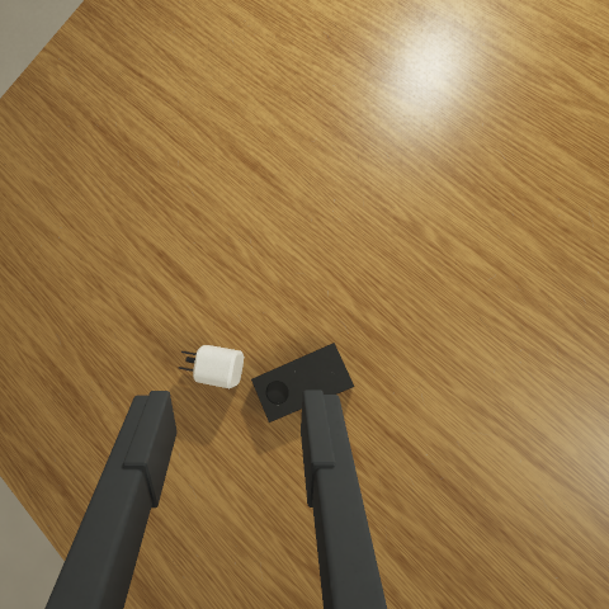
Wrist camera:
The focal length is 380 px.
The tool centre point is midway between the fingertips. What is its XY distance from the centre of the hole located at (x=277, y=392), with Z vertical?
Approx. 19 mm.
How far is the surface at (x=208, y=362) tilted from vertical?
Approx. 87 degrees.
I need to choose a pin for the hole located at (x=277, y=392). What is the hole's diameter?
Approx. 18 mm.
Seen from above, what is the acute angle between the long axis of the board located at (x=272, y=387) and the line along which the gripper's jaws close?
Approx. 23 degrees.
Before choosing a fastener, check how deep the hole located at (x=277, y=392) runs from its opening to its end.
Approx. 5 mm.
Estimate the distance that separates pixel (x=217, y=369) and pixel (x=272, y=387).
Approx. 46 mm.
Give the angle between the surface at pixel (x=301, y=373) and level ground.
Approx. 0 degrees.
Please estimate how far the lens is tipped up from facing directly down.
Approx. 8 degrees.
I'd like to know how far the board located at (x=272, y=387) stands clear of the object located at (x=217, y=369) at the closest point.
Approx. 12 mm.
